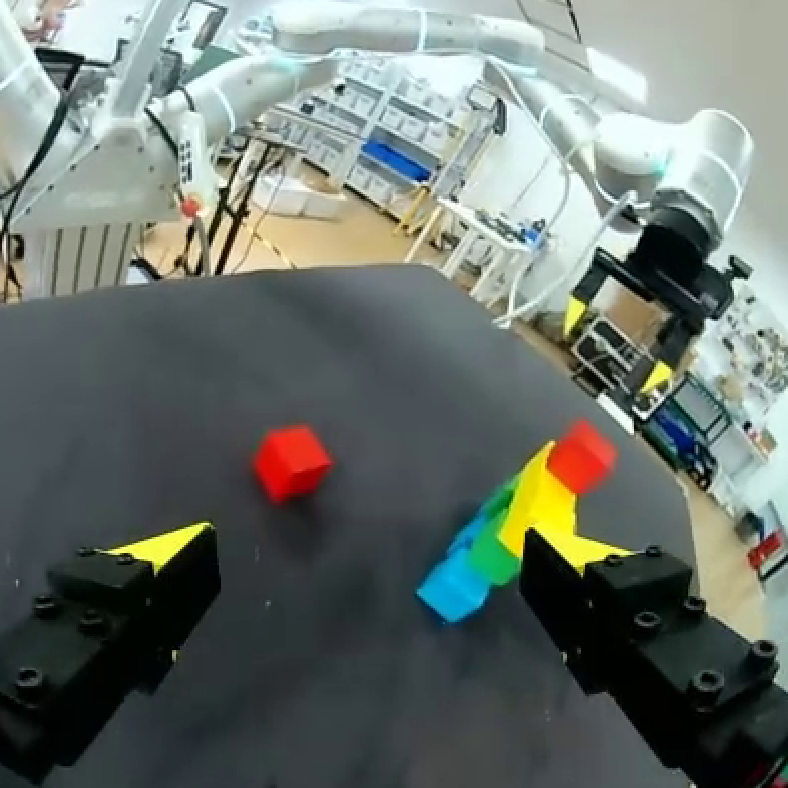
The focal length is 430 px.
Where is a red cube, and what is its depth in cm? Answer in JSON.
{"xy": [289, 462], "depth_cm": 23.4}
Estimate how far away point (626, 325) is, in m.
3.513
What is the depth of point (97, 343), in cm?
25.1
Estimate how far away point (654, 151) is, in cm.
37.2
